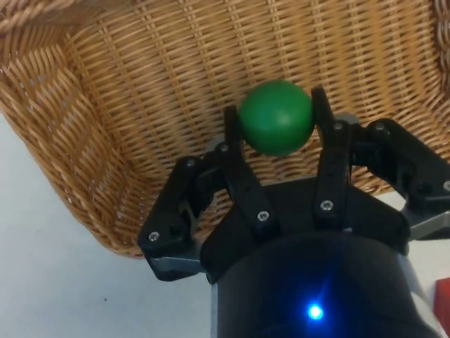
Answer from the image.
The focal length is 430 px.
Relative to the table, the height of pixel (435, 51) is 15 mm.
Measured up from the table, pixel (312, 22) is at 16 mm.
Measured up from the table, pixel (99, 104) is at 20 mm.
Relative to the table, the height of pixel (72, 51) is 20 mm.
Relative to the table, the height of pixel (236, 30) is 17 mm.
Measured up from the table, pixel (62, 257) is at 0 mm.
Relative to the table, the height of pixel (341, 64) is 17 mm.
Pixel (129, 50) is 19 mm above the table.
